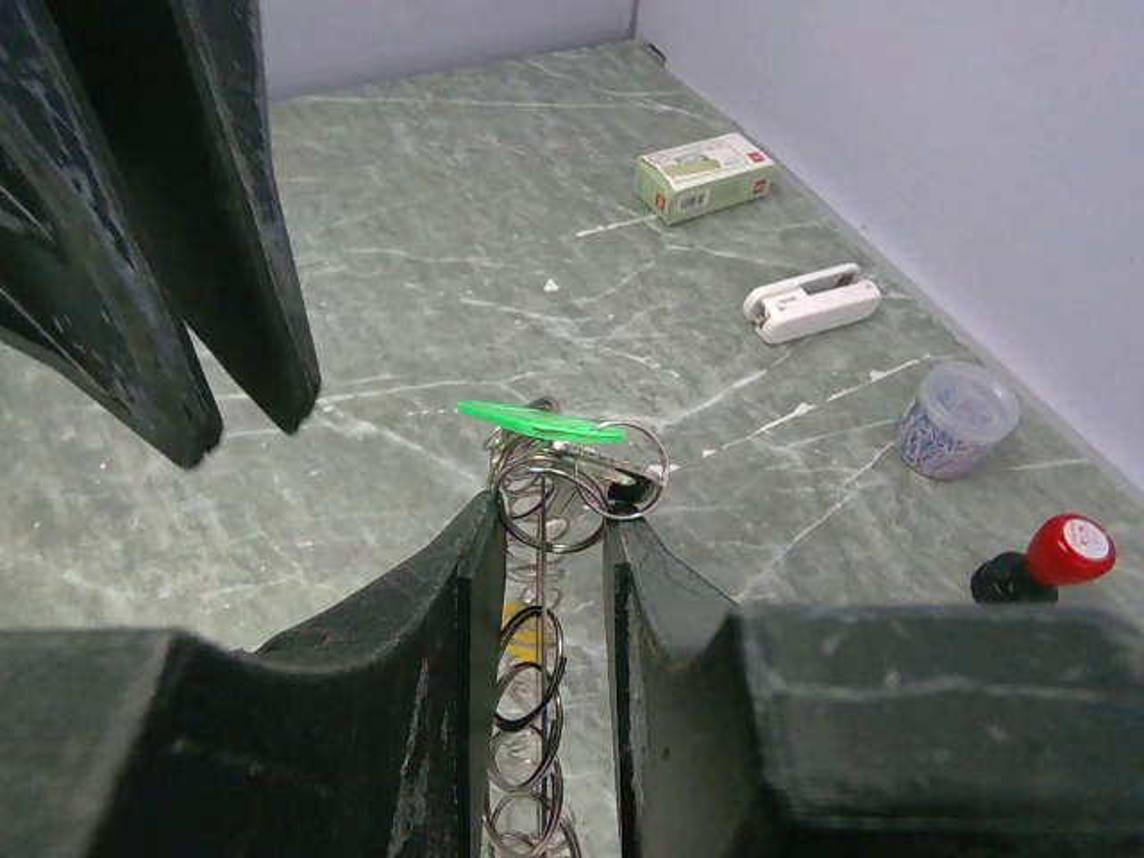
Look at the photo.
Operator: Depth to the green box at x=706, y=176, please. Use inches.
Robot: 23.0
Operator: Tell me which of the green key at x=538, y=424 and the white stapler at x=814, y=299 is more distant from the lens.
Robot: white stapler
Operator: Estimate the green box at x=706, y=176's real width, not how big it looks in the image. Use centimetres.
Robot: 6.4
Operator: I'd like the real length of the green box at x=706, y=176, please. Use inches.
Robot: 4.7
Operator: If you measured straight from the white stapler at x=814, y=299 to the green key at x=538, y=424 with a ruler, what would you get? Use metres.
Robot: 0.436
